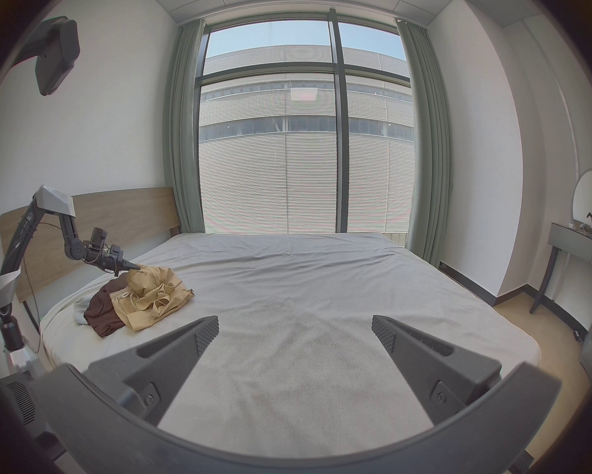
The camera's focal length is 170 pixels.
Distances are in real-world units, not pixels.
How far off is the spot at 358,250 from the spot at 440,255?
1.12 meters
How much more distant from the viewpoint is the spot at 389,179 than the spot at 358,250?
0.35 meters
Seen from the camera, which is farther off, the spot at 154,222 or the spot at 306,132?
the spot at 306,132
What distance is the spot at 379,92 from the camera at?
1.17 meters
what depth is the spot at 440,255 at
1.36 meters
What's the distance from my viewpoint to the spot at 219,112?
1.33 meters
